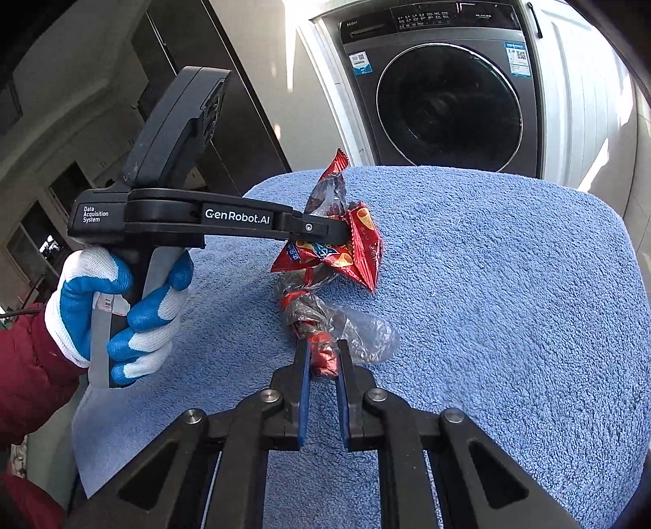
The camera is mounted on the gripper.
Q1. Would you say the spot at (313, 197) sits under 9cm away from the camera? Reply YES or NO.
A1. NO

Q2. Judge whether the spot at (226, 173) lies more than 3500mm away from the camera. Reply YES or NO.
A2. NO

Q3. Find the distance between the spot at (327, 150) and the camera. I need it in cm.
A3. 88.2cm

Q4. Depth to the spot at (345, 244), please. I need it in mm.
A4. 183mm

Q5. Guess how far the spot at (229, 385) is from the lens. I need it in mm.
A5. 173mm

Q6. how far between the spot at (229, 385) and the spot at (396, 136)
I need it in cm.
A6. 88.0cm

